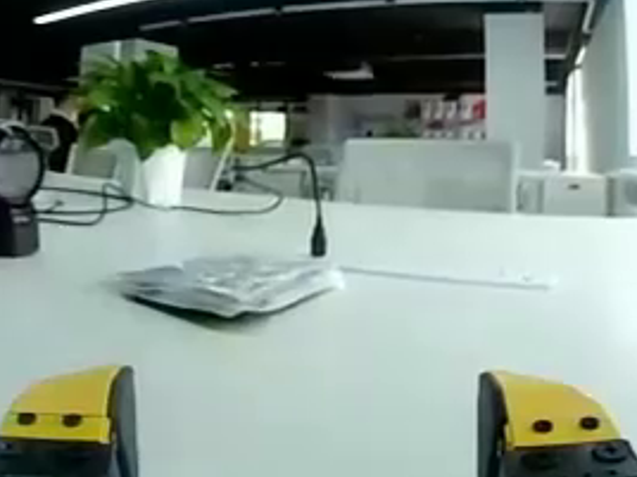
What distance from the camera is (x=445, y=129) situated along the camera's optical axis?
486.6 centimetres

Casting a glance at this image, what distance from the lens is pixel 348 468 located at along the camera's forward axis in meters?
0.192

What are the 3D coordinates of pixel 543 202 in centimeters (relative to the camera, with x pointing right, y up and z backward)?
(133.9, 17.1, -281.1)

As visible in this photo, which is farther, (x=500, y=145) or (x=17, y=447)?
(x=500, y=145)

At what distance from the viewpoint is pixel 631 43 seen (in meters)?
3.234

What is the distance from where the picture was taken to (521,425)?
0.281 feet

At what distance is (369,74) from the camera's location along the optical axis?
4.825 metres

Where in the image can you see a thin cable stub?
(317,233)

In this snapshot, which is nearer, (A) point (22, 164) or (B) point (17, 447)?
(B) point (17, 447)

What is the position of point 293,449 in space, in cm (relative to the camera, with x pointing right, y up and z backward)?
(-1.1, -9.3, -20.5)

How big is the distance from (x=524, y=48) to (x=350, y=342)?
16.947ft

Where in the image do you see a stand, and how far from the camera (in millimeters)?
[5, 198], 449 millimeters

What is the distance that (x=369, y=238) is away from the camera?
27.32 inches

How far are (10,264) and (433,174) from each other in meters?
0.959

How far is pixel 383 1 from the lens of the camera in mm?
4412

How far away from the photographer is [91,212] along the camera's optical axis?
2.580 ft

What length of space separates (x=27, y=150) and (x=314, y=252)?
0.337 m

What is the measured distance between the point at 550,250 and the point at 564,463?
0.601 m

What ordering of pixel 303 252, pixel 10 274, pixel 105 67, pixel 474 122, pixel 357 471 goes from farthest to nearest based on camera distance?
pixel 474 122 → pixel 105 67 → pixel 303 252 → pixel 10 274 → pixel 357 471
